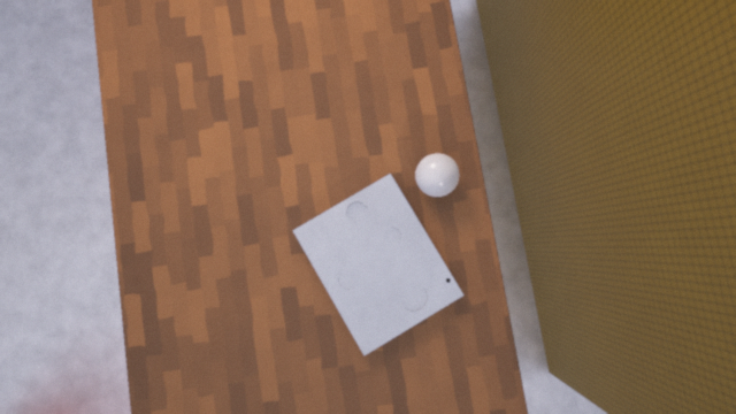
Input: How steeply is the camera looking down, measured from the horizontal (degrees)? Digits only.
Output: 84
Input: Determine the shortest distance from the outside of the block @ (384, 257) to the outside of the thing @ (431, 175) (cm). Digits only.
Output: 2.7
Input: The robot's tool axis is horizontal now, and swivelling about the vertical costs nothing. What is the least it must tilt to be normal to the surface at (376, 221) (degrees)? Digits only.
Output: 90
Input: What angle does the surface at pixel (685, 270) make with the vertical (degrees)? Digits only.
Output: 0
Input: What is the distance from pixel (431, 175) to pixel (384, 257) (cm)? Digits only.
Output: 14.4
